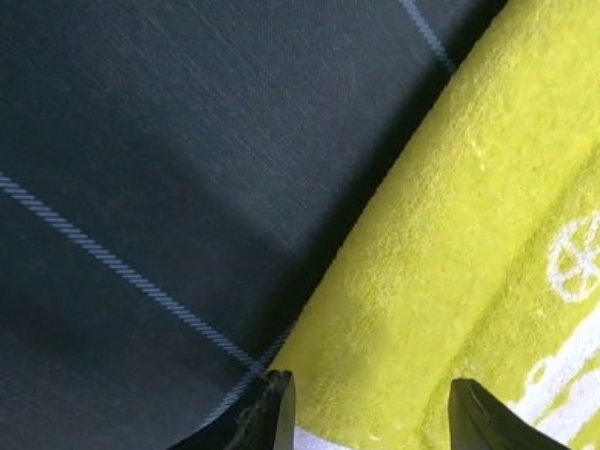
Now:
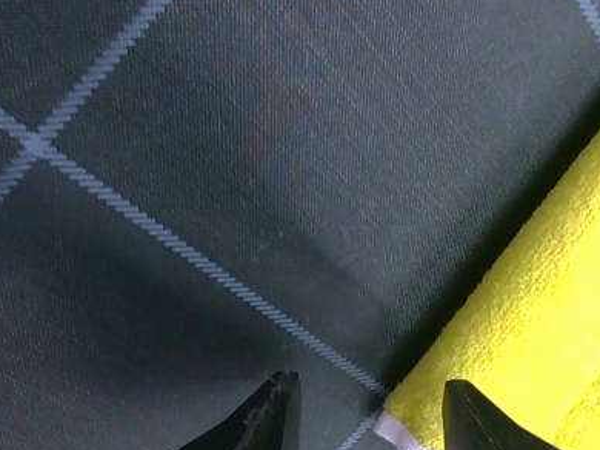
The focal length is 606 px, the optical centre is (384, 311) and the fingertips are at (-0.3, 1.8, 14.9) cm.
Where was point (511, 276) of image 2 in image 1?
[360, 246]
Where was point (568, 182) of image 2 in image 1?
[403, 158]
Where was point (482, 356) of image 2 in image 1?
[341, 325]
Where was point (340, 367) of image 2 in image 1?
[201, 332]
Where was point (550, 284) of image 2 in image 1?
[395, 250]
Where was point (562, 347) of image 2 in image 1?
[416, 316]
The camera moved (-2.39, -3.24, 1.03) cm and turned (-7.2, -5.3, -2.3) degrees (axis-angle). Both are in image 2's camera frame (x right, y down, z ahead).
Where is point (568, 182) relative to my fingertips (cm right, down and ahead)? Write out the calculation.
Match in image 1: (403, 158)
Lens distortion: small
With the camera's turn undone = (403, 158) rotated by (7.2, 5.3, 2.3) degrees = (469, 74)
Parallax in y = 74 - 182 = -108 px
Pixels from centre = 74 - 311 = -237 px
Depth = (focal length × move down - pixels from centre × move ahead) / parallax = (606 × (-3.24) - (-237) × 1.03) / (-108) = (-1963.44 - (-244.11)) / (-108) = -1719.33 / (-108) = 15.9 cm
Right of the camera = (x - centre x) × depth / focal length = (568 - 384) × 15.9 / 606 = 4.8 cm
Down from the camera = (y - centre y) × depth / focal length = (182 - 311) × 15.9 / 606 = -3.4 cm
Offset = (right, down, depth) - fingertips = (4.8, -3.4, 15.9) - (-0.3, 1.8, 14.9) = (5.1, -5.2, 1.0) cm
Would closing now pinch that exact spot? no
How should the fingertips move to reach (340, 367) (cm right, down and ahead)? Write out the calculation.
Match in image 1: (201, 332)
Lens distortion: small
With the camera's turn undone = (201, 332) rotated by (7.2, 5.3, 2.3) degrees = (261, 250)
Parallax in y = 250 - 367 = -117 px
Pixels from centre = 250 - 311 = -61 px
Depth = (focal length × move down - pixels from centre × move ahead) / parallax = (606 × (-3.24) - (-61) × 1.03) / (-117) = (-1963.44 - (-62.83)) / (-117) = -1900.61 / (-117) = 16.2 cm
Right of the camera = (x - centre x) × depth / focal length = (340 - 384) × 16.2 / 606 = -1.2 cm
Down from the camera = (y - centre y) × depth / focal length = (367 - 311) × 16.2 / 606 = 1.5 cm
Offset = (right, down, depth) - fingertips = (-1.2, 1.5, 16.2) - (-0.3, 1.8, 14.9) = (-0.9, -0.3, 1.3) cm
Would closing now pinch that exact spot? maybe
